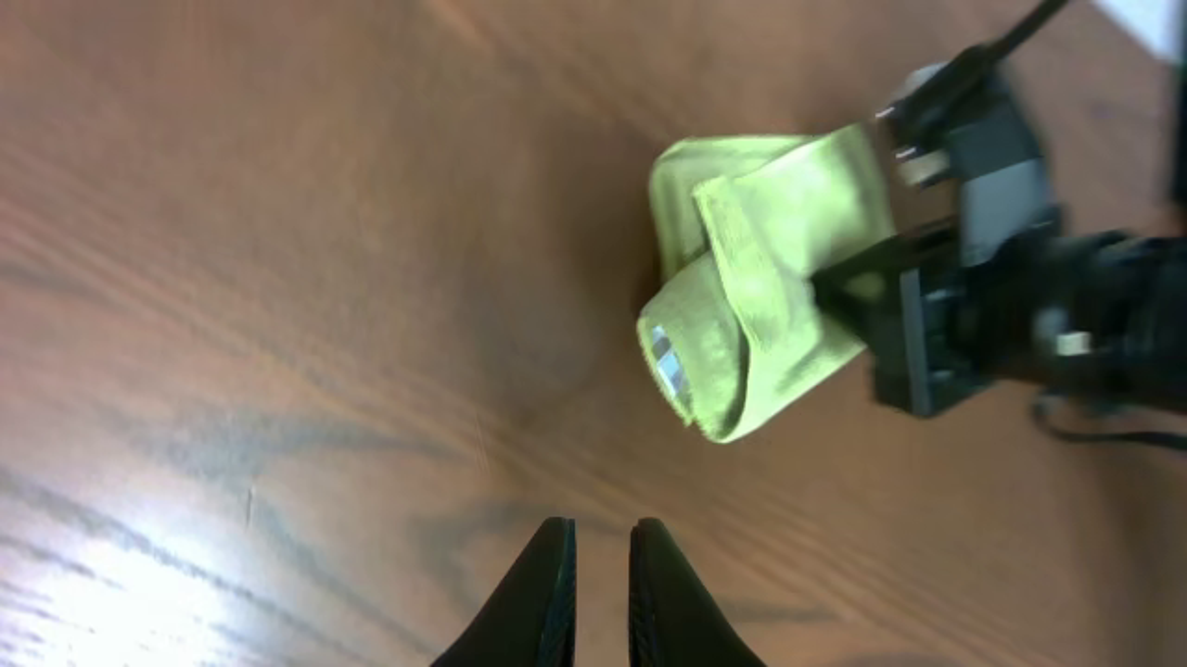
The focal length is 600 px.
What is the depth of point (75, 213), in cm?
22.8
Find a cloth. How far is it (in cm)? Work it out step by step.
Location: (768, 202)
Opposite edges: (753, 138), (776, 413)
Size in the image = √((776 - 753)² + (413 - 138)²) = 276 px
True size ≈ 13.8 cm
Distance = focal length · true size / size in the image = 600 · 13.8 / 276 = 30.0 cm
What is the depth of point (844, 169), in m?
0.306
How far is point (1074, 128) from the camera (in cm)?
45.2
